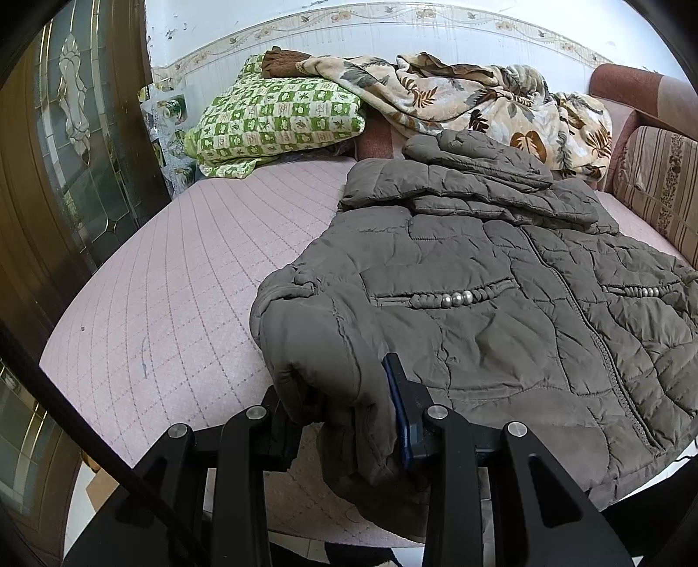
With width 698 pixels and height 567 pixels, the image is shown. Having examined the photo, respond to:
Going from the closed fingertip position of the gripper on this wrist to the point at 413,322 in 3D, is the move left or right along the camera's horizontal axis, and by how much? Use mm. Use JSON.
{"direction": "right", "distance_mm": 49}

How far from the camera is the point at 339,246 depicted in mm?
267

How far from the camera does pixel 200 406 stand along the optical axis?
17.6cm

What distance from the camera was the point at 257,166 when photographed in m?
0.683

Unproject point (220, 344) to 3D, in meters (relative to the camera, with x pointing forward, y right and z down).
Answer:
(0.221, -0.115, 0.048)

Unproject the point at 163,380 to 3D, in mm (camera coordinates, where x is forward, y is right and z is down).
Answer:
(192, -166, 81)

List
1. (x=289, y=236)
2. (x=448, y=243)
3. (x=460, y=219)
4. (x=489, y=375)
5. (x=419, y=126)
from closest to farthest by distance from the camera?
(x=489, y=375) → (x=448, y=243) → (x=460, y=219) → (x=289, y=236) → (x=419, y=126)

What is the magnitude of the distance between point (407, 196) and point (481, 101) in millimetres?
516

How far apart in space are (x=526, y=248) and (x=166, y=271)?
482 millimetres

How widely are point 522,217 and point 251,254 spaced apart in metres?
0.374

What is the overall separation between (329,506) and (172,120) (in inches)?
45.82

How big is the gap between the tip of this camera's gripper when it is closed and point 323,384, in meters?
0.050

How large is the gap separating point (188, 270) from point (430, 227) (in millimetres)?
320

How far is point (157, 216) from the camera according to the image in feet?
1.821

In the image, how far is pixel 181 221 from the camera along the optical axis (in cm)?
48.0

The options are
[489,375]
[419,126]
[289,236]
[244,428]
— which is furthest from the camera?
[419,126]

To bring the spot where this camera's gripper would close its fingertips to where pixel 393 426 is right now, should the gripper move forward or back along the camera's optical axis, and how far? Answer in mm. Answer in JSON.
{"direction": "back", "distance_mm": 50}

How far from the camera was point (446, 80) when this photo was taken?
0.557 metres

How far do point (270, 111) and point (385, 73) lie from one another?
34.4cm

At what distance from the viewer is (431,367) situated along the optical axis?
0.540ft

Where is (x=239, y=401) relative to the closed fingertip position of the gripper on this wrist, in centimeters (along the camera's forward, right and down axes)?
(4.9, -8.2, 4.9)

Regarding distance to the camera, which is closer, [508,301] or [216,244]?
[508,301]

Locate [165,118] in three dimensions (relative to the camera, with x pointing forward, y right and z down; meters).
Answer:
(0.677, -0.679, -0.644)

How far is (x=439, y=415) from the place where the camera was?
0.073 metres

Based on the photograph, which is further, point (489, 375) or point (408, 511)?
point (489, 375)

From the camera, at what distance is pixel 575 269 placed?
0.216 metres

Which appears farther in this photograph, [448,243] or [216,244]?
[216,244]
